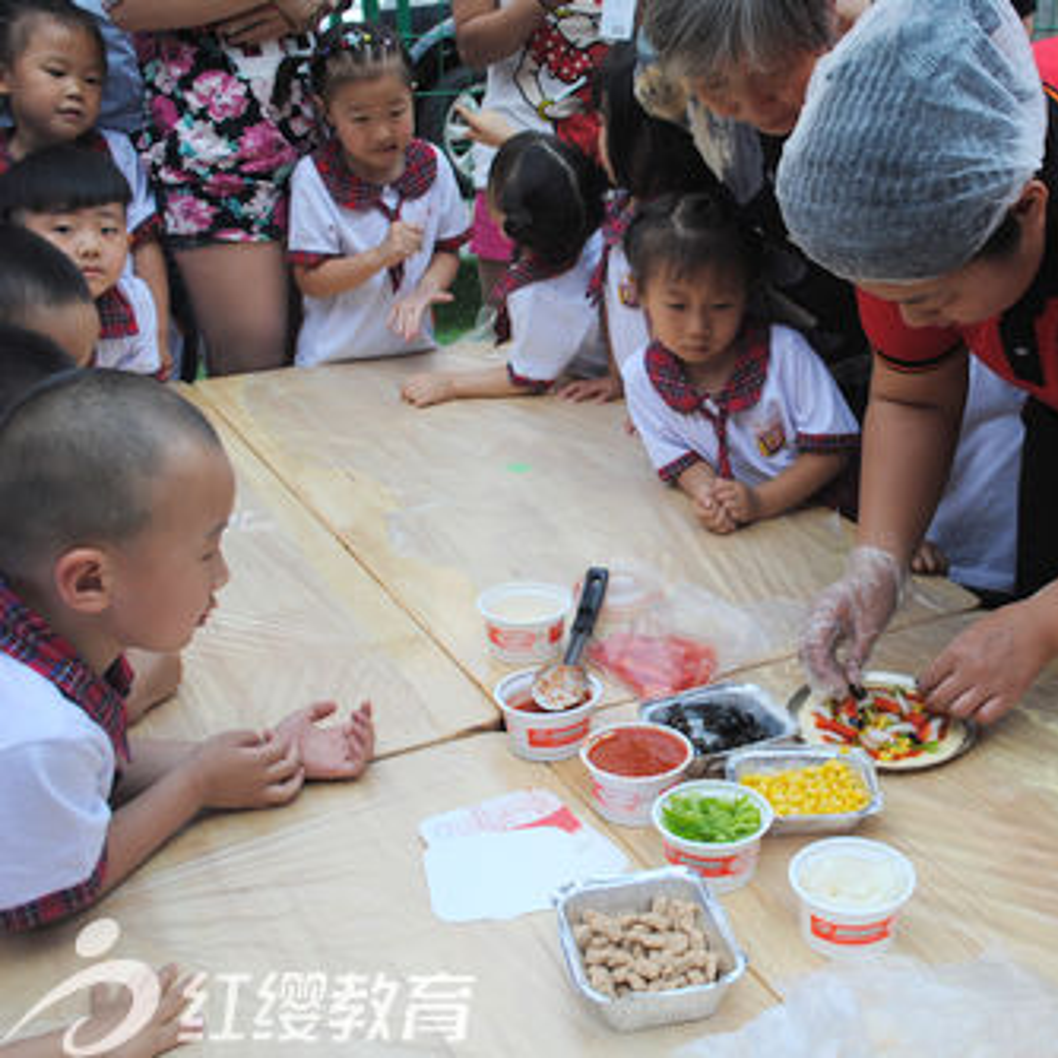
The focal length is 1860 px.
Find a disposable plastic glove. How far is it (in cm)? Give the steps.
Location: (850, 619)
Opposite edges: (815, 688), (888, 552)
Span in pixels = √((888 - 815)² + (688 - 552)²) = 154 px
Actual span ≈ 15.2 cm
Depth = focal length · actual span / span in pixels = 1860 · 15.2 / 154 = 183.6 cm
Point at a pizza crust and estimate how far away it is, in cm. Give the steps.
Location: (885, 682)
Opposite edges: (799, 711), (967, 742)
Span in pixels = √((967 - 799)² + (742 - 711)²) = 171 px
Actual span ≈ 15.7 cm
Depth = focal length · actual span / span in pixels = 1860 · 15.7 / 171 = 170.8 cm
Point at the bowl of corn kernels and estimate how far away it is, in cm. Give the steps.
Location: (809, 787)
Opposite edges: (726, 768), (882, 799)
Span in pixels = √((882 - 726)² + (799 - 768)²) = 159 px
Actual span ≈ 13.7 cm
Depth = focal length · actual span / span in pixels = 1860 · 13.7 / 159 = 160.3 cm
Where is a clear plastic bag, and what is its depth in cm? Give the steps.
Location: (673, 635)
Opposite edges: (600, 628), (768, 644)
Span in pixels = √((768 - 600)² + (644 - 628)²) = 169 px
Actual span ≈ 17.1 cm
Depth = focal length · actual span / span in pixels = 1860 · 17.1 / 169 = 188.2 cm
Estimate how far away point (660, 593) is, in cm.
198.0
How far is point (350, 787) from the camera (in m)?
1.636
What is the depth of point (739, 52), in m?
1.825
